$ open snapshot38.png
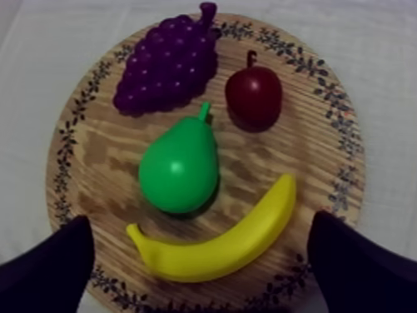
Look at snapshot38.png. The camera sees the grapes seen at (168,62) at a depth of 283 mm.
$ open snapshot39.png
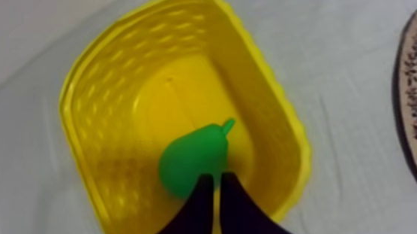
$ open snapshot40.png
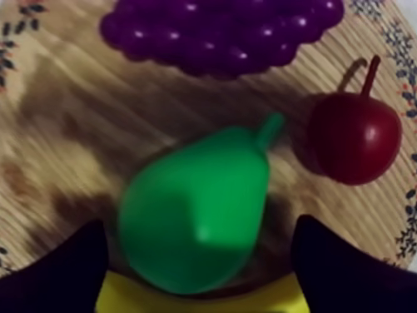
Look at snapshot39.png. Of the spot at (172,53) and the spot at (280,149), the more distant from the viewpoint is the spot at (172,53).
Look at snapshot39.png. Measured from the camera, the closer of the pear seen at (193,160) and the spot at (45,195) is the pear seen at (193,160).
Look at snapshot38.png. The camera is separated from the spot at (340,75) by 293 mm.
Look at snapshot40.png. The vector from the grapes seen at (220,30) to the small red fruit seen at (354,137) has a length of 76 mm.
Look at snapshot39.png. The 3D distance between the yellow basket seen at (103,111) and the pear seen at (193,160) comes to 119 mm.
